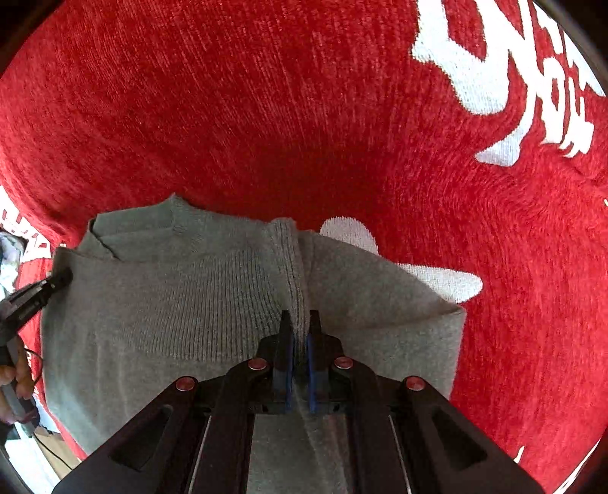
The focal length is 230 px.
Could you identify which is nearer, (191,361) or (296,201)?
(191,361)

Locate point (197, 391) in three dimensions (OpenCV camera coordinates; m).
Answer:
(-0.033, 0.043, 0.063)

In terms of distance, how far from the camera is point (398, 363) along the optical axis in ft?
0.33

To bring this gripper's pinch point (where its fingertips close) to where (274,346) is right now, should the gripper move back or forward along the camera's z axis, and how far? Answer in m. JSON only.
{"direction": "back", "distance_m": 0.040}

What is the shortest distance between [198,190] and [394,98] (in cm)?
13.5

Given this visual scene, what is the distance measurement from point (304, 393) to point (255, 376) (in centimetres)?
4.1

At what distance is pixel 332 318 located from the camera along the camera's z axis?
11.8cm

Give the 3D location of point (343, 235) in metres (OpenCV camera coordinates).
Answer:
(0.030, -0.015, 0.148)

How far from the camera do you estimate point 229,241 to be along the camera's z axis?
150 mm

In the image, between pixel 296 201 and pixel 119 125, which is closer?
pixel 119 125

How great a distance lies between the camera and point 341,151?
0.380 ft

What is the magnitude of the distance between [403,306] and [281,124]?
11.2cm

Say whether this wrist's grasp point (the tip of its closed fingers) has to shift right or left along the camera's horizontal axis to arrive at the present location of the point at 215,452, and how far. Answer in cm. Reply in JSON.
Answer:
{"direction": "left", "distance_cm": 2.1}

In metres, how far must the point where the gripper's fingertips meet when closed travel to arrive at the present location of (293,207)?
0.08

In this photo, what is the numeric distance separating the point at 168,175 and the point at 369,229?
5.50 inches

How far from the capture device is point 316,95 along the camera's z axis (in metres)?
0.08

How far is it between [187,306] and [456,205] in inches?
7.79

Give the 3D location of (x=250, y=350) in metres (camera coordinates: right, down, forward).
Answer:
(-0.025, 0.048, 0.116)

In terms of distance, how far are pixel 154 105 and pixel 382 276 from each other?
0.15 meters

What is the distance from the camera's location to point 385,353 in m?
0.10

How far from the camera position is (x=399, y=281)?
4.73 inches

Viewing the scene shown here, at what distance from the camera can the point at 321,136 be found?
4.19 inches

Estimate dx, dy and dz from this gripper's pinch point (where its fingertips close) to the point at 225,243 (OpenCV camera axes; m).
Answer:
(-0.049, -0.047, 0.020)

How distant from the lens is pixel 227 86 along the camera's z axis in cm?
7.7

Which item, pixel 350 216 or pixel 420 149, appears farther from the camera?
pixel 350 216
